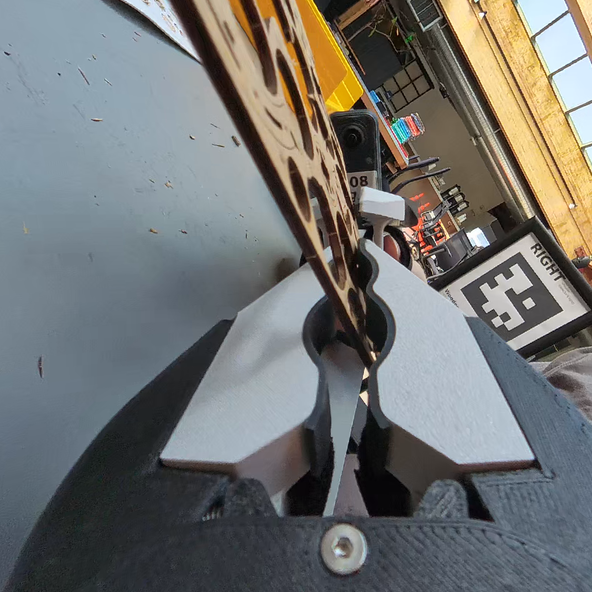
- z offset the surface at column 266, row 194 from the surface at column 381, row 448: 0.275 m
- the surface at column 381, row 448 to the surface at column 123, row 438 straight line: 0.046 m
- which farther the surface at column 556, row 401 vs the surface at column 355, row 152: the surface at column 355, row 152
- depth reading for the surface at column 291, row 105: 0.080 m
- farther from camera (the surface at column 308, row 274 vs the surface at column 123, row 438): the surface at column 308, row 274
